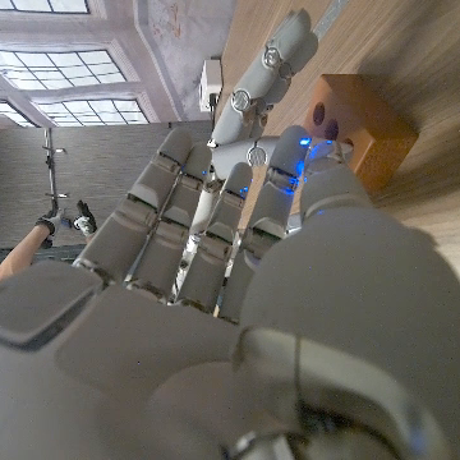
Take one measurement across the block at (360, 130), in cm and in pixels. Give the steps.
Actual size ≈ 10.8 cm
Edges: (313, 88), (400, 165)
Apparent size = √((400 - 313)² + (165 - 88)²) = 116 px
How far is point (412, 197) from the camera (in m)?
0.231
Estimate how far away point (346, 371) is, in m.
0.048
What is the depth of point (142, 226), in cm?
11.3
